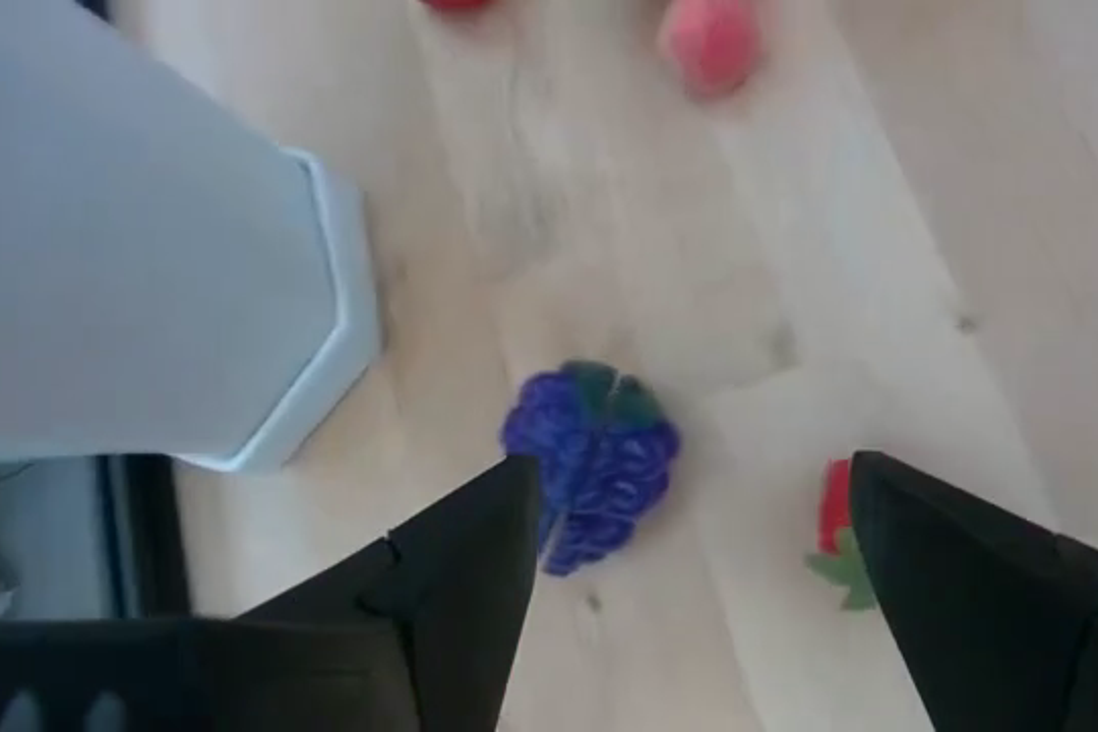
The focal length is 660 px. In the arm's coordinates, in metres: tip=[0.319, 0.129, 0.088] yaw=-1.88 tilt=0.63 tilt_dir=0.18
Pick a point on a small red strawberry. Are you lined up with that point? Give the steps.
Small red strawberry: pixel (836, 562)
Going straight down, the gripper lands at: (780, 494)
Gap right in the picture ≈ 0.017 m
Gap up in the picture ≈ -0.017 m
Picture right, in the arm's axes = (cos(yaw), sin(yaw)) = (cos(-1.88), sin(-1.88)) = (-0.304, -0.953)
Picture up, in the arm's axes = (-sin(yaw), cos(yaw)) = (0.953, -0.304)
Move = gap right × picture right + gap up × picture up = 0.017 × (-0.304, -0.953) + (-0.017) × (0.953, -0.304) = (-0.021, -0.011) m
Target = tip + move = (0.319, 0.129) + (-0.021, -0.011) = (0.298, 0.118) m
Distance to move = √((-0.021)² + (-0.011)²) = 0.024 m
Lined up (within 0.02 m)? 0.024 ≥ 0.02, so no
